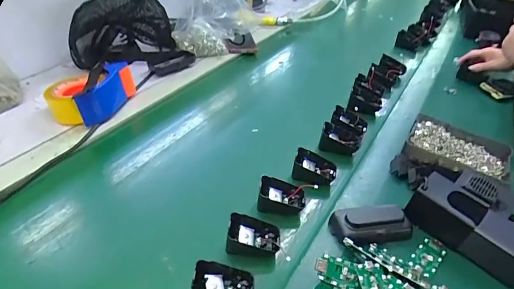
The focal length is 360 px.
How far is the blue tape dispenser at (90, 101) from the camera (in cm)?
66.8
